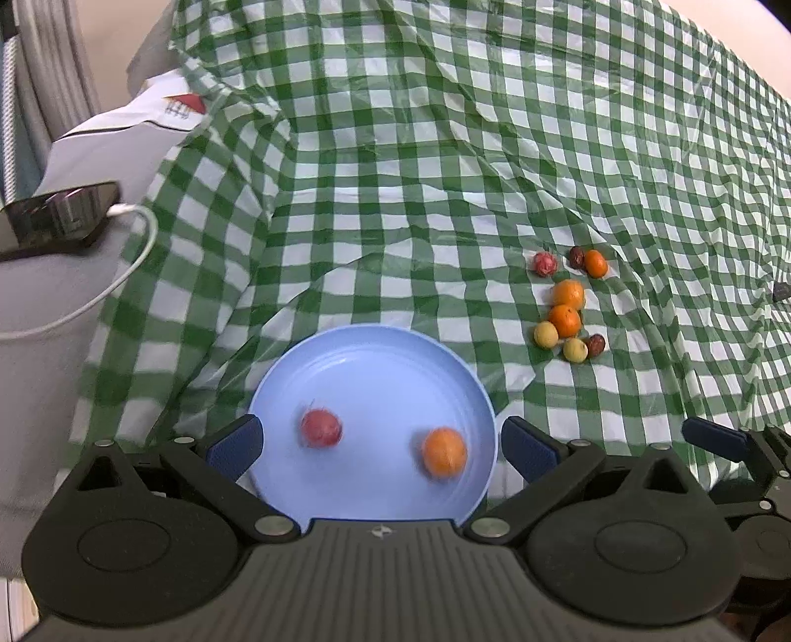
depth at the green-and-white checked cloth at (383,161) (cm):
51
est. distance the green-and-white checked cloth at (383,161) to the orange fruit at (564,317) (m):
0.34
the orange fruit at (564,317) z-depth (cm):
36
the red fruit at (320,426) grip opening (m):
0.03
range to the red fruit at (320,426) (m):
0.27
